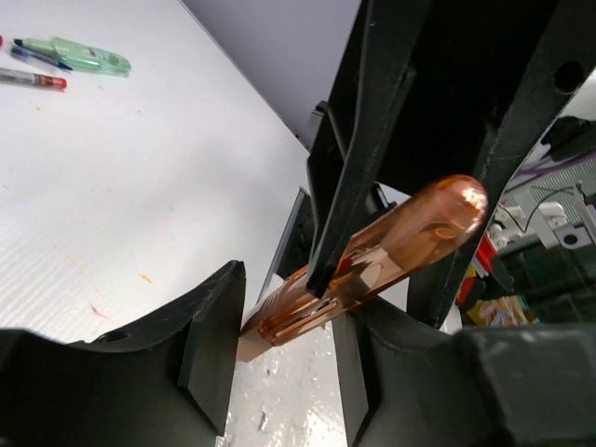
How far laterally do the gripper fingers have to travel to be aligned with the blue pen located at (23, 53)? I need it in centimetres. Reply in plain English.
The horizontal offset in the image from the tool tip to the blue pen located at (23, 53) is 24.6 centimeters to the left.
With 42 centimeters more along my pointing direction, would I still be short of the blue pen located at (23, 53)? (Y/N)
N
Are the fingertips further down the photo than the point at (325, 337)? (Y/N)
N.
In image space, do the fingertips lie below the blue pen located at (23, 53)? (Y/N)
Y.
